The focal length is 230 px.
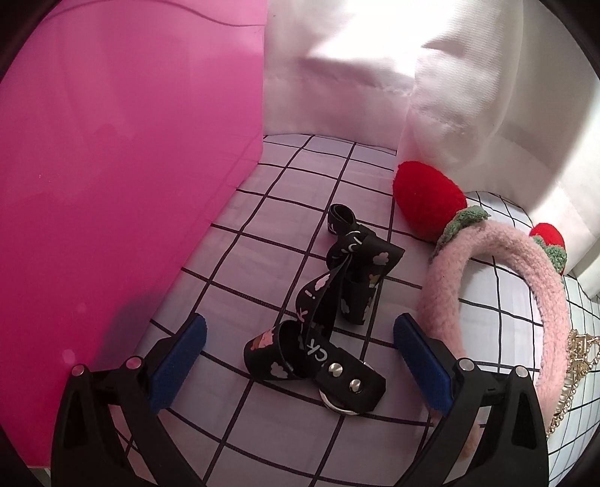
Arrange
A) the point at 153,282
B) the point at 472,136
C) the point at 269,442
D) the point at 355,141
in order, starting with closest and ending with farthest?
the point at 269,442 → the point at 153,282 → the point at 472,136 → the point at 355,141

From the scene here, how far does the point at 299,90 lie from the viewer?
0.649 feet

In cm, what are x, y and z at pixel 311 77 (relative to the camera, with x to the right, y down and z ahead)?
(1.1, -17.7, 18.6)

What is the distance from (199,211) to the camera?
0.420 ft

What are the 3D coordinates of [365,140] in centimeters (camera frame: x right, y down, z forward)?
(6.8, -11.8, 21.8)

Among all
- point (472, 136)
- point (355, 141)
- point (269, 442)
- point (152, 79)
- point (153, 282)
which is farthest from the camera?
point (355, 141)

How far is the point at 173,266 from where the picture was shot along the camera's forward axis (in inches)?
4.67

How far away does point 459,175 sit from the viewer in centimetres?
15.7

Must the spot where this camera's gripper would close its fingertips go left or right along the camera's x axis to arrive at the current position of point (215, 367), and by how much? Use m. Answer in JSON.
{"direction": "left", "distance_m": 0.042}

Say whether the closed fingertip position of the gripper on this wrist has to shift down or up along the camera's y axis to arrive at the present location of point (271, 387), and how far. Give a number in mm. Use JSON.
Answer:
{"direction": "down", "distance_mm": 28}

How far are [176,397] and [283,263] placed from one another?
9.7 centimetres

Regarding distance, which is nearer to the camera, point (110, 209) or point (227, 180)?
point (110, 209)

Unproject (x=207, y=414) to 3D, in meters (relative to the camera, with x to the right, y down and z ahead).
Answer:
(-0.045, 0.078, 0.084)

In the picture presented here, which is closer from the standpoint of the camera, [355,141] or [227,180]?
[227,180]

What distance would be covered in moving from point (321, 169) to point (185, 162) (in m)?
0.12

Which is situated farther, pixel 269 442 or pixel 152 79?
pixel 269 442

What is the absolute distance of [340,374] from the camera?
0.301 ft

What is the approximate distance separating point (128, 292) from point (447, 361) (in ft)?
0.45

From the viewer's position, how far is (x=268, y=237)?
0.14 metres

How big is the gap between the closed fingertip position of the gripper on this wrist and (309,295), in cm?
3.2

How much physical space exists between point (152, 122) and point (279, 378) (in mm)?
116

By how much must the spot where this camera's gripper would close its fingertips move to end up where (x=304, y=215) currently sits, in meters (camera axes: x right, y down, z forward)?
(0.003, -0.060, 0.026)

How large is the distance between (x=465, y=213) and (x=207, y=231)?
0.17 metres

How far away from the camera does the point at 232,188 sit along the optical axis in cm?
16.1

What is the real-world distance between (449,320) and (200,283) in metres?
0.13

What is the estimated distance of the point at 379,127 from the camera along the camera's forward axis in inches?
7.95

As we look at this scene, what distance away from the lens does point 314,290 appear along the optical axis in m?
0.10
